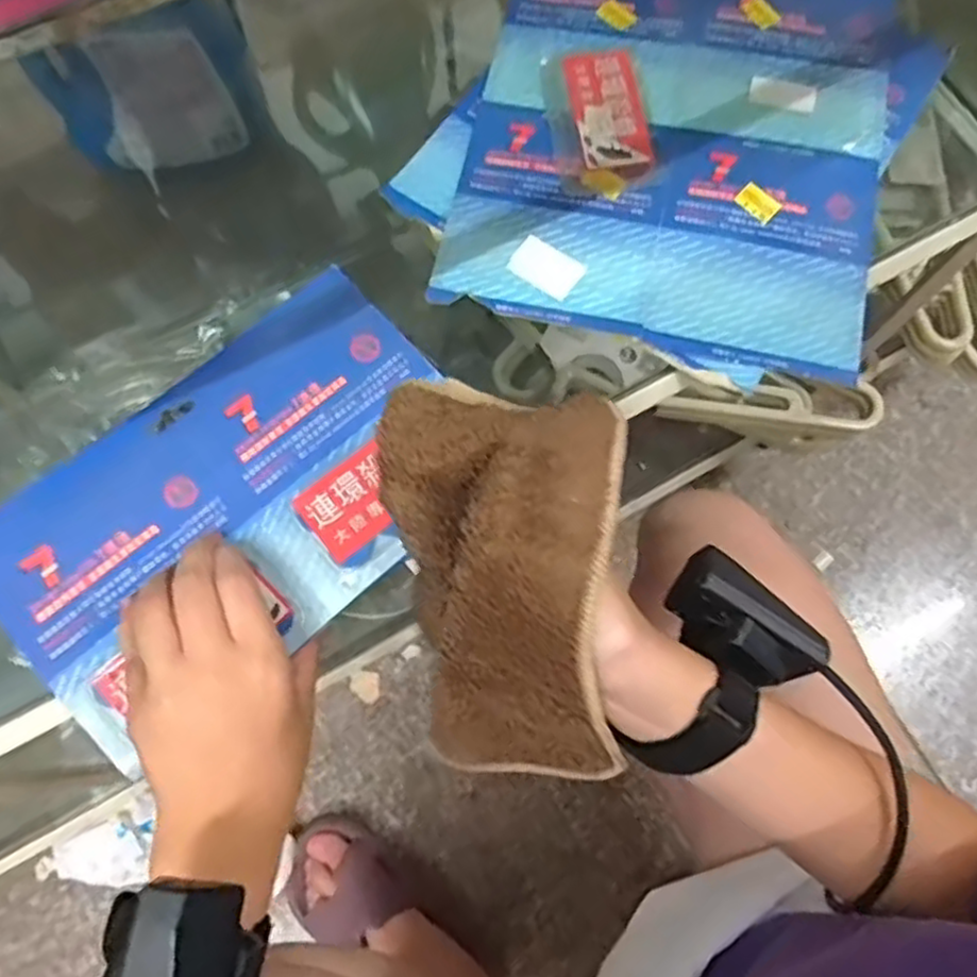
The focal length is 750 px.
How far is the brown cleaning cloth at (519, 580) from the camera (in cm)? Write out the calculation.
Endpoints: (499, 399), (494, 772)
True size ≈ 17.5 cm
Size in the image = √((499 - 494)² + (772 - 399)²) = 373 px
Distance from the camera = focal length × true size / size in the image = 750 × 17.5 / 373 = 35.2 cm
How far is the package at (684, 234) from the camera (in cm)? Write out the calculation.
Endpoints: (448, 213), (865, 275)
True size ≈ 24.0 cm
Size in the image = √((865 - 448)² + (275 - 213)²) = 422 px
Distance from the camera = focal length × true size / size in the image = 750 × 24.0 / 422 = 42.7 cm
